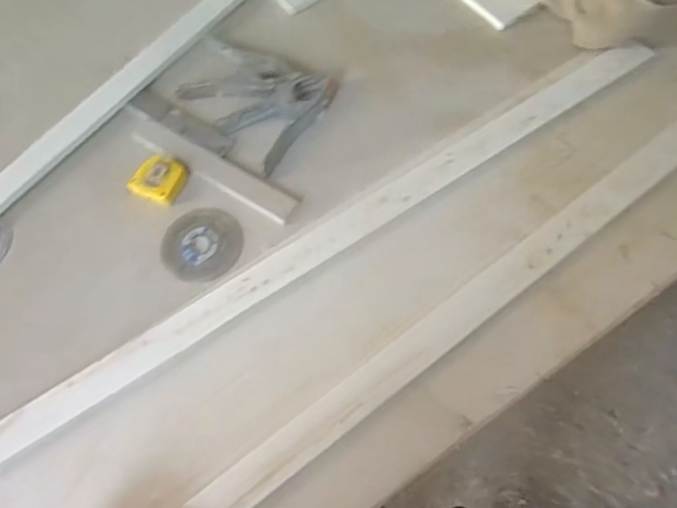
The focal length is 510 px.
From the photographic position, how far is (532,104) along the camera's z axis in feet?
2.143

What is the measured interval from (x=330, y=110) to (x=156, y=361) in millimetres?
371

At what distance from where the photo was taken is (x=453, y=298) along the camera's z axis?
549mm

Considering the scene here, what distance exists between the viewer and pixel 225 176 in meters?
0.636

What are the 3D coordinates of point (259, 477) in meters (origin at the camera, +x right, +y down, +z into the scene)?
(-0.075, 0.211, 0.485)

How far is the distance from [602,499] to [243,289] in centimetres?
122.7

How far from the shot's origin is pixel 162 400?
53.2 cm

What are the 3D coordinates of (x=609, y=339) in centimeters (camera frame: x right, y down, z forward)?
(73.5, 23.1, 140.5)

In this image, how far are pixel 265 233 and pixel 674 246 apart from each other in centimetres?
45.0

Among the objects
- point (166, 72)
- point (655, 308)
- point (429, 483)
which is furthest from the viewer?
point (655, 308)

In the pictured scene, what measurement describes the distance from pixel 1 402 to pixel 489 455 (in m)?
1.088

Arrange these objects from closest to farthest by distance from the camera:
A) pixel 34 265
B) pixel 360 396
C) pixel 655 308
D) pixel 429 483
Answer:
1. pixel 360 396
2. pixel 34 265
3. pixel 429 483
4. pixel 655 308

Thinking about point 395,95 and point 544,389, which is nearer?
point 395,95

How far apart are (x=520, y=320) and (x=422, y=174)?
7.94 inches

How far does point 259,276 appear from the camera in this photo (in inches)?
22.67

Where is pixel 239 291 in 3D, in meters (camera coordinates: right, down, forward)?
(-0.110, 0.041, 0.569)

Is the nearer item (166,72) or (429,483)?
(166,72)

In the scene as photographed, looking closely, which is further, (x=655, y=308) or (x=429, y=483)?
(x=655, y=308)

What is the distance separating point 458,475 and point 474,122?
3.172ft

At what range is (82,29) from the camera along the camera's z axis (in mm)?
817

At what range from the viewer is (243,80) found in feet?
2.235

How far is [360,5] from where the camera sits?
29.50 inches

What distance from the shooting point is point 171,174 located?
0.630 m
